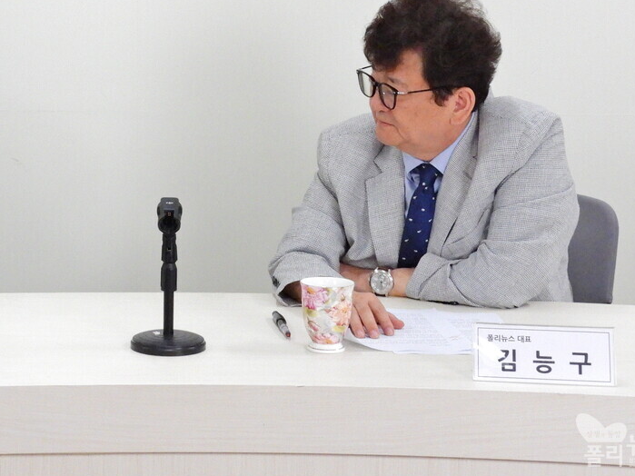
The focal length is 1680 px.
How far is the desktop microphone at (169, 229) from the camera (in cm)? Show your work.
Opposite edges: (168, 197), (168, 356)
Actual size across the view ~ 24.5 cm
Size in pixels = 356 - 197 = 159 px
Depth = focal length * actual size / size in pixels = 1680 * 24.5 / 159 = 258.9 cm
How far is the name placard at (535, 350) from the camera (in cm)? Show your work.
Opposite edges: (473, 352), (614, 358)
Actual size across the view ~ 20.1 cm
Size in pixels = sqrt((614 - 473)**2 + (358 - 352)**2) = 141 px
Depth = focal length * actual size / size in pixels = 1680 * 20.1 / 141 = 239.5 cm
